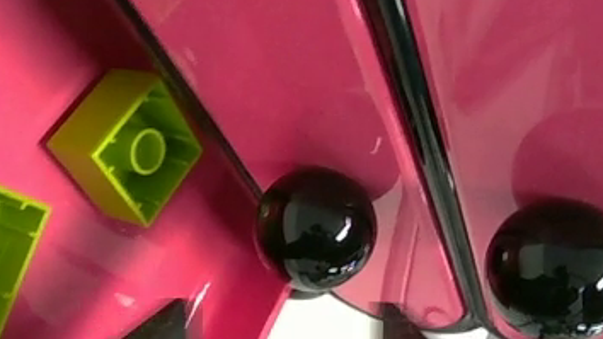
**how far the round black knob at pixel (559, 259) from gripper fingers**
Around 60 mm to the round black knob at pixel (559, 259).

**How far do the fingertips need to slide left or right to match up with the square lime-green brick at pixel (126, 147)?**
45 mm left, roughly.

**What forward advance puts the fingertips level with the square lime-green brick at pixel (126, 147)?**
57 mm more.

